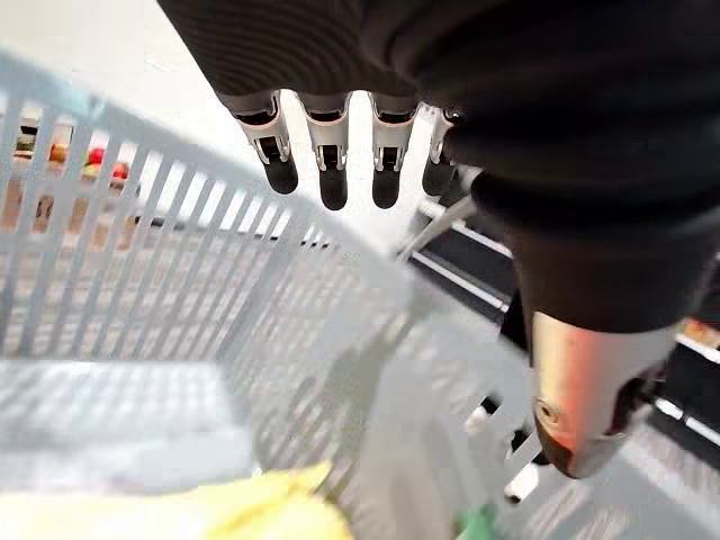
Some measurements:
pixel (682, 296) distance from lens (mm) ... 68
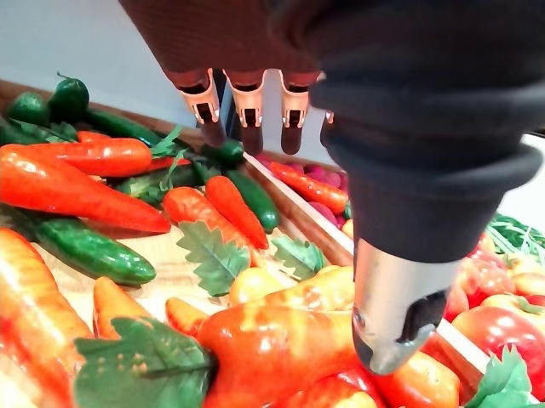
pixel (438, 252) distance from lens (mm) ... 65
